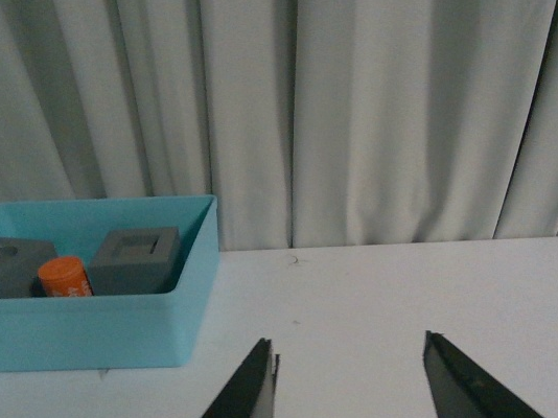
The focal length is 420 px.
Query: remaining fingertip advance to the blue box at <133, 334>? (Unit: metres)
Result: 0.243
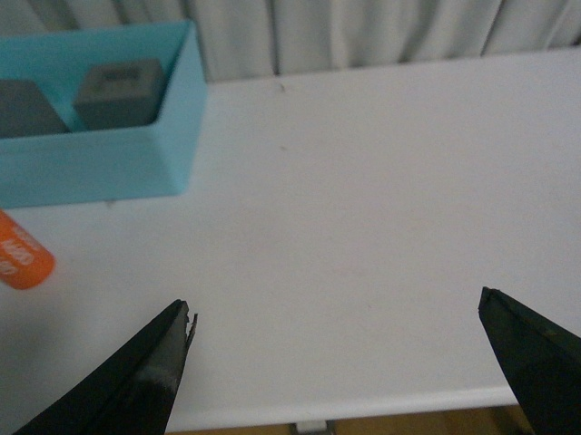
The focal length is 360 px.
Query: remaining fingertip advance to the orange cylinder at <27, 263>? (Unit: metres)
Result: 0.202
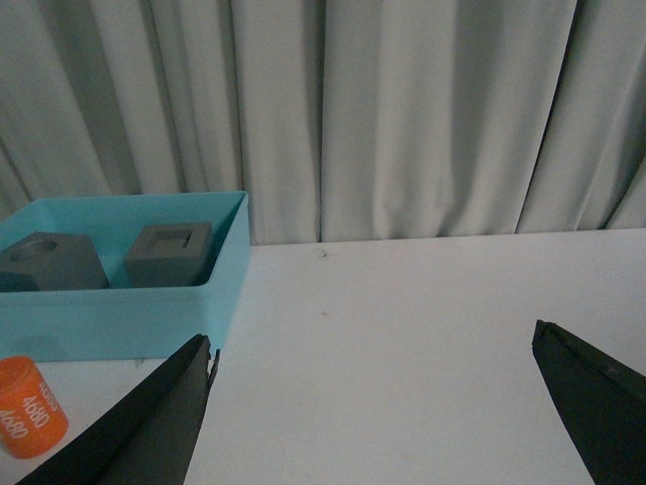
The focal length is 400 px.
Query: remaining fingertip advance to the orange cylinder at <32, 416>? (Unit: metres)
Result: 0.143
